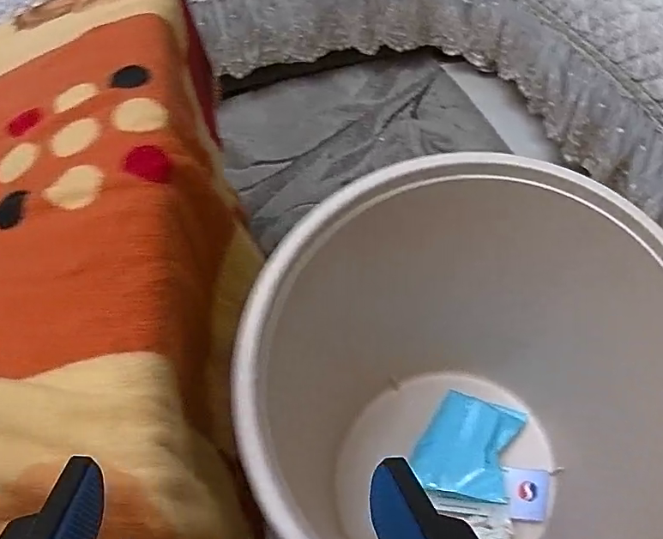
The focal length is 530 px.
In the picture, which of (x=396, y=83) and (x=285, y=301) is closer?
(x=285, y=301)

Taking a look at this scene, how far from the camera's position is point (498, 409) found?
17.50 inches

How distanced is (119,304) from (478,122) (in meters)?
0.936

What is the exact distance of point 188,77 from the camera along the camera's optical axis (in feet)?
1.270

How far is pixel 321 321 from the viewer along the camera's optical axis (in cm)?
31.6

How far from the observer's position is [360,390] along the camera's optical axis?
446 millimetres

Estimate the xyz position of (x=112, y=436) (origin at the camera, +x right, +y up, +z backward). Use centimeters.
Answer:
(-7.1, -5.5, -15.7)

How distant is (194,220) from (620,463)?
318mm

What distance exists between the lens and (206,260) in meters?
0.266

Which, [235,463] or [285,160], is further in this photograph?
[285,160]

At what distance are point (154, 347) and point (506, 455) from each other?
361 millimetres

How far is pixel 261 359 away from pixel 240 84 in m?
0.981

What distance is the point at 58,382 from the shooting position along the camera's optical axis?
171 millimetres

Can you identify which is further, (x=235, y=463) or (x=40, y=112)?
(x=40, y=112)

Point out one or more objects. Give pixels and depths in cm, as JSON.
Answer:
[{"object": "blue packet", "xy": [469, 439], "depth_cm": 41.2}]

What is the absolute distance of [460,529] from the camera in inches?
3.43

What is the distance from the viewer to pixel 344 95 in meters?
1.087

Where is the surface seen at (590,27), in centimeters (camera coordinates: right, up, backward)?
(37.3, 34.0, -62.2)
